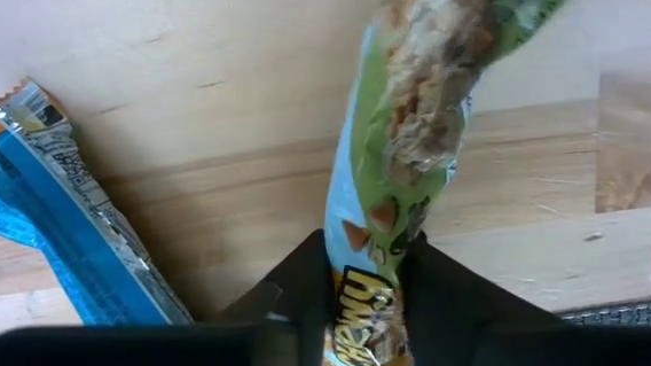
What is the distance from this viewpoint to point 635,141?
93 millimetres

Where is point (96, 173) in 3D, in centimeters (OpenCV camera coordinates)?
(-6.6, -0.3, 10.6)

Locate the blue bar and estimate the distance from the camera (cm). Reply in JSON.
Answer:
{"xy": [57, 230], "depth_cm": 8.7}

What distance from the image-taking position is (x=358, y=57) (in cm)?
9.3

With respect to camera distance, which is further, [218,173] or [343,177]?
[218,173]

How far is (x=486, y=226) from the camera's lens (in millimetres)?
104

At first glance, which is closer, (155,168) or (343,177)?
(343,177)

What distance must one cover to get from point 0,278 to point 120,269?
0.191 feet

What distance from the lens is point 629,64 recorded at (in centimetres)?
8.8

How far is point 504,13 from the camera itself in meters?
0.065

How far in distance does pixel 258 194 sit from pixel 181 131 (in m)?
0.027

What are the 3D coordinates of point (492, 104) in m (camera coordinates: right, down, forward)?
(0.042, -0.020, 0.094)

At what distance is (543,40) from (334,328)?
88 millimetres

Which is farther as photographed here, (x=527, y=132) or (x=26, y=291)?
(x=26, y=291)

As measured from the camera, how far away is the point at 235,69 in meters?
0.095

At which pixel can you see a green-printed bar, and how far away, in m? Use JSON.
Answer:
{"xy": [410, 154], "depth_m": 0.074}

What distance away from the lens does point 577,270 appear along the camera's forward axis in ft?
0.350

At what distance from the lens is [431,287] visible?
0.075 m

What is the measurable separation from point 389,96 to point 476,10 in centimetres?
2.1
